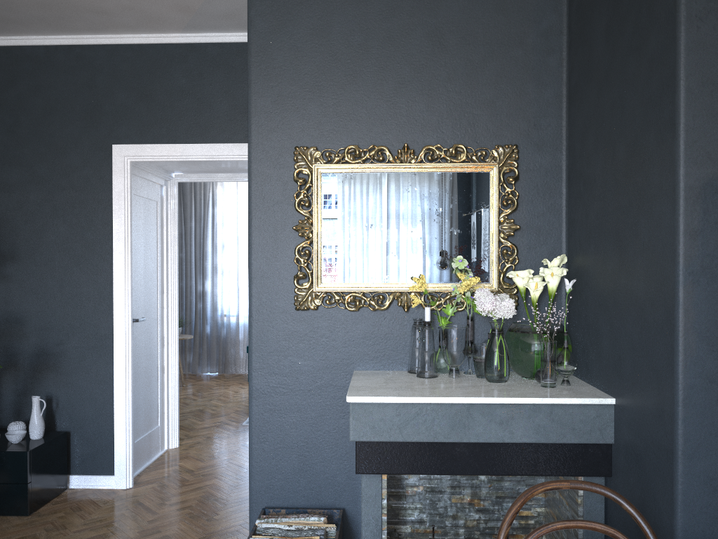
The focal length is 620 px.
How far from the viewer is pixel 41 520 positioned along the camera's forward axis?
3605 mm

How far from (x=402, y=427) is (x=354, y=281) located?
2.68 feet

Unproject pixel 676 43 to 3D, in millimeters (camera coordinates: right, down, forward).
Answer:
(928, -687, 1814)

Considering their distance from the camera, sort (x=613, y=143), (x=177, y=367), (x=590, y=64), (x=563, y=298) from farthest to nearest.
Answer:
(x=177, y=367) > (x=563, y=298) > (x=590, y=64) > (x=613, y=143)

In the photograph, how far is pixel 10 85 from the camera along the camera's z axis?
4152mm

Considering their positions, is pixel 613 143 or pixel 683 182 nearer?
pixel 683 182

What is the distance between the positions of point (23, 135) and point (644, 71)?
151 inches

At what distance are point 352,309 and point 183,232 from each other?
6396 mm

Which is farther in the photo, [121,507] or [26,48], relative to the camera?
[26,48]

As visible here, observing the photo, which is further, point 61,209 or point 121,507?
point 61,209

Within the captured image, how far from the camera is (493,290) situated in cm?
288

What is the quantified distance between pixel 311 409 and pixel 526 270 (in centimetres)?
119

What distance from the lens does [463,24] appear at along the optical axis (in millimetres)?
2909

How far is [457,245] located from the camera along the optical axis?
9.52 ft

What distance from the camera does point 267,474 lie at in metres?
2.97

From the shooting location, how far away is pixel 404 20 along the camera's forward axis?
2918 millimetres

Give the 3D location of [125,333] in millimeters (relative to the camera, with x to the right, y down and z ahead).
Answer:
(-1546, 358, 4110)

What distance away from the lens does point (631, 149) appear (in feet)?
7.04

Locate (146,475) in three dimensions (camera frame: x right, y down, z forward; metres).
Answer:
(-1.50, 1.38, 4.40)

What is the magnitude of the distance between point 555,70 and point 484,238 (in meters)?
0.85

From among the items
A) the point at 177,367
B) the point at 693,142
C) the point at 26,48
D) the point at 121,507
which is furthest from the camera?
the point at 177,367

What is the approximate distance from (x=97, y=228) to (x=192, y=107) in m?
1.02

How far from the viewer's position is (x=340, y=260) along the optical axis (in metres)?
2.92
